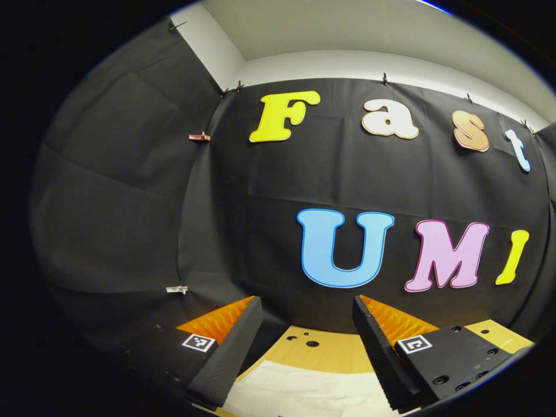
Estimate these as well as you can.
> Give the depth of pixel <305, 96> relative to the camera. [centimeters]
70.6cm.
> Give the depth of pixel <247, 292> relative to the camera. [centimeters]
72.9cm.
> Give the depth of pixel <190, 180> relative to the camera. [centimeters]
81.0cm.
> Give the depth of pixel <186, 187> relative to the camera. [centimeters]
80.7cm.
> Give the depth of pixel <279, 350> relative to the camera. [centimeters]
53.0cm.
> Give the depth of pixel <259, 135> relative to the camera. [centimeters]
75.3cm.
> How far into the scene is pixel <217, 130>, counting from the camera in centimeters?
85.5cm.
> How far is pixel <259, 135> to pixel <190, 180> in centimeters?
38.5cm.
